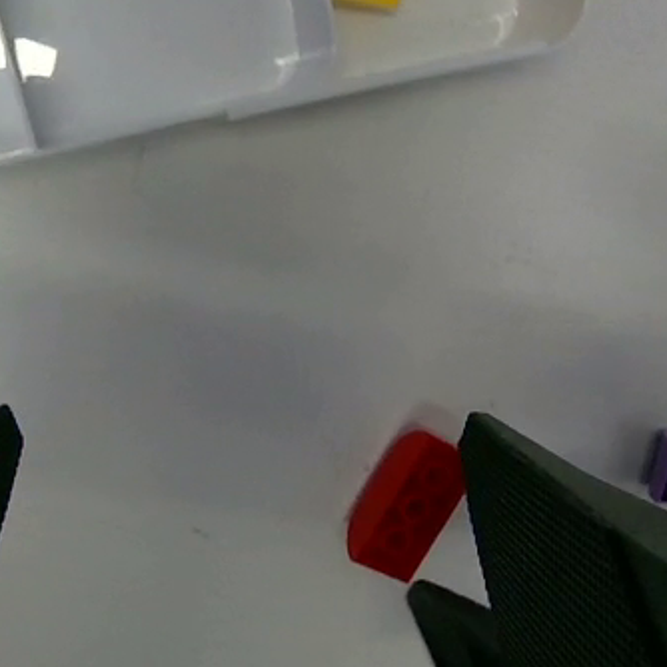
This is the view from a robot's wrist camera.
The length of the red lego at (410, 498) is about 6.2cm.
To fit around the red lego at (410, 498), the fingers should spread 3.8cm.
